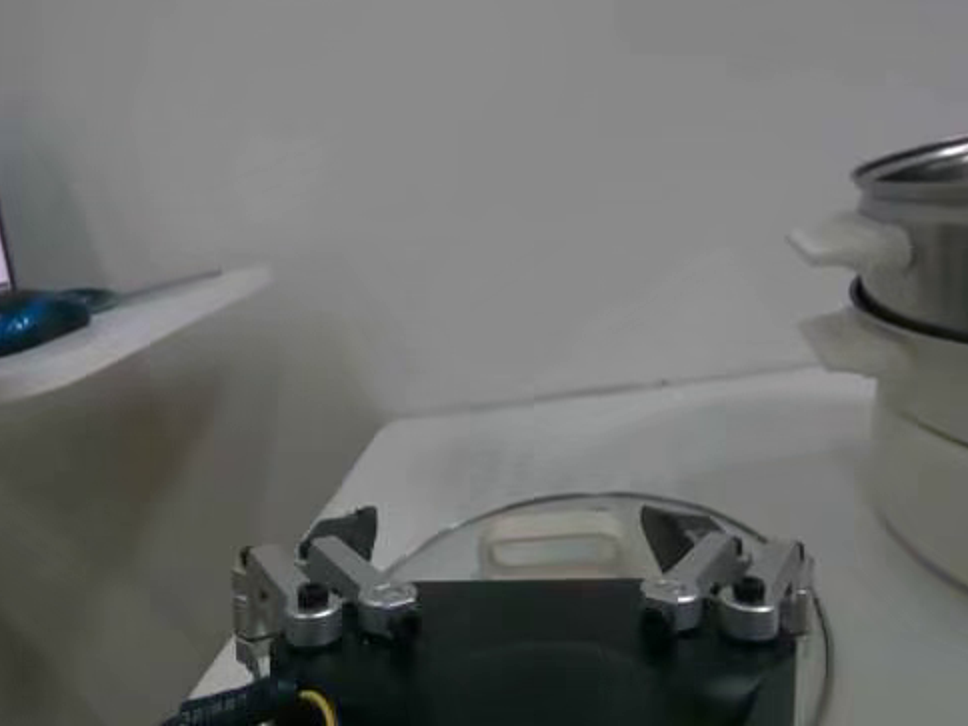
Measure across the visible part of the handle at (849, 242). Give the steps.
Real span ≈ 5.8 cm
Edges: (791, 242), (909, 242)
Apparent span = 909 - 791 = 118 px
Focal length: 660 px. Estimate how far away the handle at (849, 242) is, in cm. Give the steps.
Distance = focal length · real span / apparent span = 660 · 5.8 / 118 = 32.4 cm
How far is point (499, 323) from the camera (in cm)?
72.9
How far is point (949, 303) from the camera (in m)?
0.311
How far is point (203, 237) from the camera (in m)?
0.753
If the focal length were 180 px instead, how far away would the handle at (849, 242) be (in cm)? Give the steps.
Distance = focal length · real span / apparent span = 180 · 5.8 / 118 = 8.8 cm
